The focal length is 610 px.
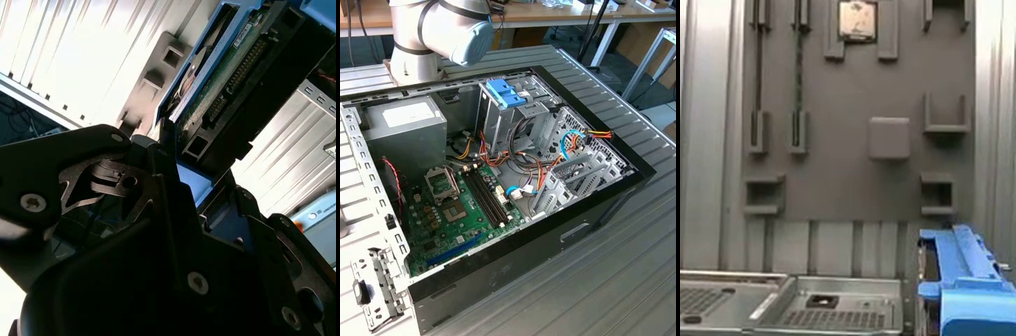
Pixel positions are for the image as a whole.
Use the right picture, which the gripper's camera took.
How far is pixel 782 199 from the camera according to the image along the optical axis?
0.55 metres

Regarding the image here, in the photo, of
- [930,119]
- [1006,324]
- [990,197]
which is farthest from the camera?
[990,197]

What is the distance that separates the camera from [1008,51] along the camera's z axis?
0.54 meters

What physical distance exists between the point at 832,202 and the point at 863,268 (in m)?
0.07

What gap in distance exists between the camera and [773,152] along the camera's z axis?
554 millimetres

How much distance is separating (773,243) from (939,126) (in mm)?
184

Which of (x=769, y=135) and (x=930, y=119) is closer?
(x=930, y=119)

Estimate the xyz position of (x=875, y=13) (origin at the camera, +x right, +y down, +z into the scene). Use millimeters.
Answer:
(25, -138, 541)

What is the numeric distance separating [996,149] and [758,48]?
0.23 metres

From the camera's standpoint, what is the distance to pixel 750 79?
0.56m

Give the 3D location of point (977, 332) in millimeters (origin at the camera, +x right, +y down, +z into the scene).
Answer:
(25, 32, 117)

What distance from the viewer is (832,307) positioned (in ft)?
1.66

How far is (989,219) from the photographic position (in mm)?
548

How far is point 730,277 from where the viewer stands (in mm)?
544

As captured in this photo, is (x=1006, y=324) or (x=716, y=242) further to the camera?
(x=716, y=242)

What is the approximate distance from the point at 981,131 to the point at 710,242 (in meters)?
0.26

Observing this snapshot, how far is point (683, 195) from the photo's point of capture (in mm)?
571

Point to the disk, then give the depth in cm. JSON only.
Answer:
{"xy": [971, 305], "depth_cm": 12.0}
